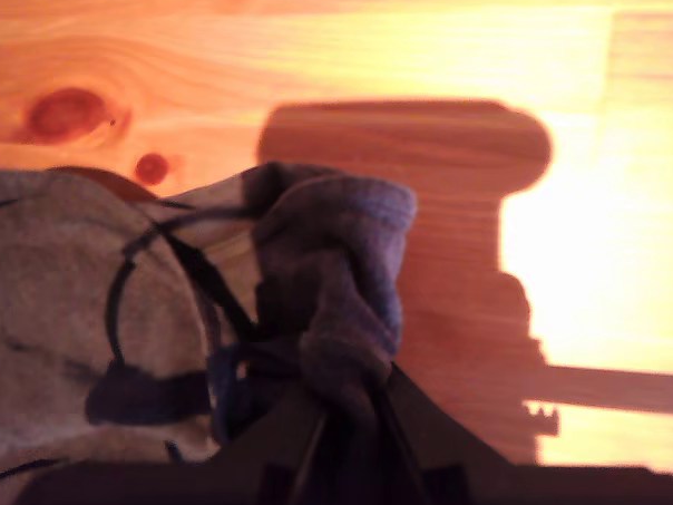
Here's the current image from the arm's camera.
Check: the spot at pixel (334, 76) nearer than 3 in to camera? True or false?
False.
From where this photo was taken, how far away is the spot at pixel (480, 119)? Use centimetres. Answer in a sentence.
The spot at pixel (480, 119) is at a depth of 15.9 cm.
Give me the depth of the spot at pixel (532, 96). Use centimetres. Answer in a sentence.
Seen from the camera, the spot at pixel (532, 96) lies at a depth of 15.4 cm.
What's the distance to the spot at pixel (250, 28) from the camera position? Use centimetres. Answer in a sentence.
The z-distance from the camera to the spot at pixel (250, 28) is 17.5 cm.
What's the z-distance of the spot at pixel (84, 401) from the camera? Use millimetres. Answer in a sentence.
The spot at pixel (84, 401) sits 197 mm from the camera.
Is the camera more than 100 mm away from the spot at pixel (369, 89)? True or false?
True.
